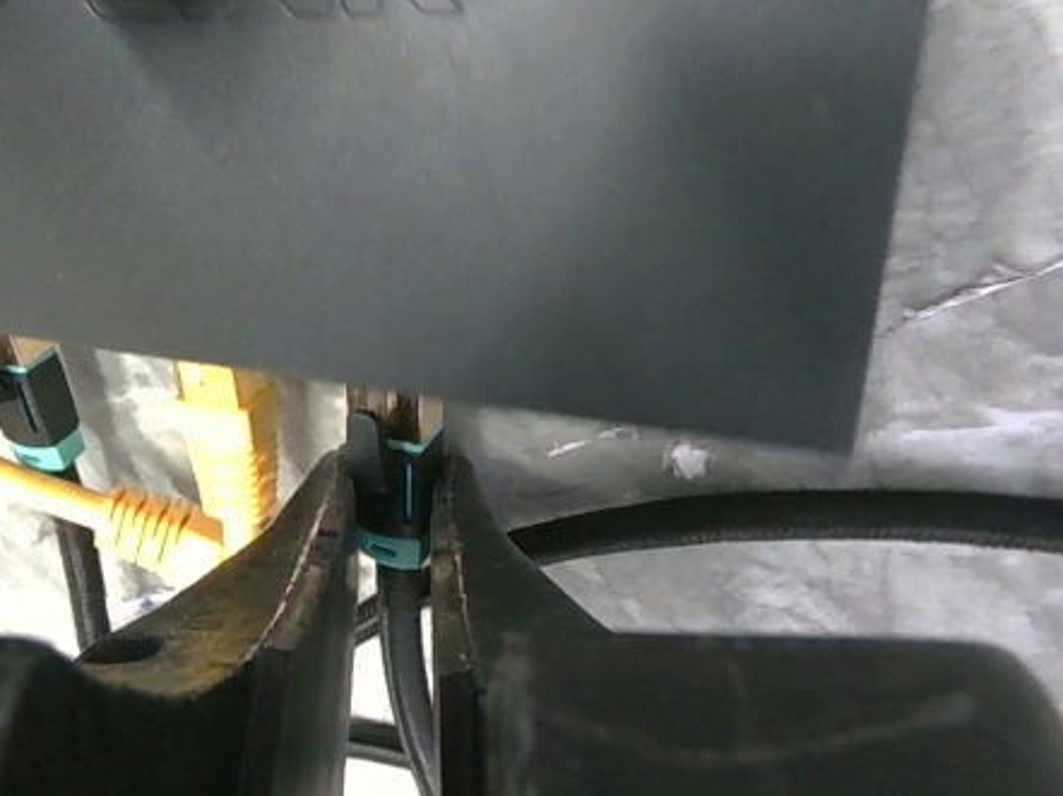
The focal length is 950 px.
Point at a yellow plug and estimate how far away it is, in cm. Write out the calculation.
Location: (227, 405)
Edges: (191, 457), (275, 454)
Apparent size = √((275 − 191)² + (457 − 454)²) = 84 px
True size ≈ 1.3 cm
Distance = focal length × true size / apparent size = 950 × 1.3 / 84 = 14.7 cm
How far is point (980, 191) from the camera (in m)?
0.102
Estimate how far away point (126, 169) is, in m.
0.115
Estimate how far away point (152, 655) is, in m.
0.071
